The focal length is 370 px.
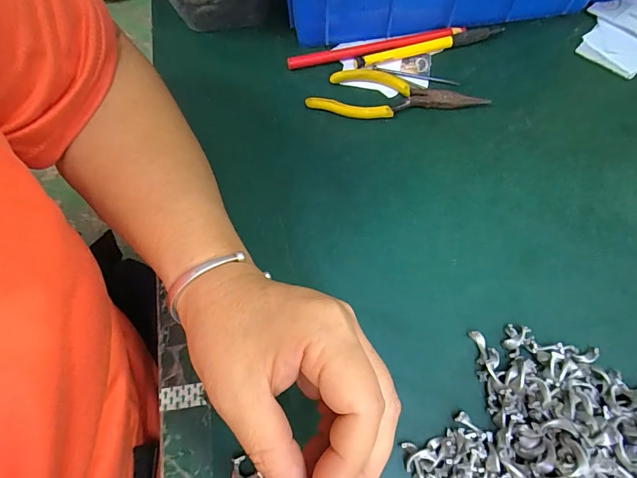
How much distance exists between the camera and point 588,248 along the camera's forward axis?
0.26m

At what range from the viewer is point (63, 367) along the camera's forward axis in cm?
16.8

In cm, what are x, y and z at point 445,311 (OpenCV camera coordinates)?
(8.3, 4.7, 24.5)

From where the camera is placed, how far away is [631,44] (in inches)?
12.81

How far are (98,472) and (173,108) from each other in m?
0.22

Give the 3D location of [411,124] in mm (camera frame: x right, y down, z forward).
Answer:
(76, -94, 305)

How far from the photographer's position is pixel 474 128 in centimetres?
30.2

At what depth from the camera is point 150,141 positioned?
0.733 ft

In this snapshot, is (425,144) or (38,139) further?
(425,144)

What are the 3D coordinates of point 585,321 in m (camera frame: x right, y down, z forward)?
(0.173, 0.053, 0.242)

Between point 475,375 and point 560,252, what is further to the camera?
point 560,252

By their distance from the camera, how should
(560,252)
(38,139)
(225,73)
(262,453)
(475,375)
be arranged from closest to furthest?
1. (262,453)
2. (38,139)
3. (475,375)
4. (560,252)
5. (225,73)

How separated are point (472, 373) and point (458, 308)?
40 millimetres

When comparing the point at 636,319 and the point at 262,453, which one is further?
the point at 636,319

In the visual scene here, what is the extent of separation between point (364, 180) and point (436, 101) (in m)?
0.09

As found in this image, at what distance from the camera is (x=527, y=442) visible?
8.03 inches

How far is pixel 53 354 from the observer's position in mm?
163

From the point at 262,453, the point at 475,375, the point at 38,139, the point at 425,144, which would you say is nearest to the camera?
the point at 262,453

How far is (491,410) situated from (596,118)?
253 millimetres

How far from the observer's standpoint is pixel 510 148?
0.961ft

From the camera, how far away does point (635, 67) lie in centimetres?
32.0

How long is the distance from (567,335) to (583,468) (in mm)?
82

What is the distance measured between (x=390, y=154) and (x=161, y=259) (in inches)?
7.40
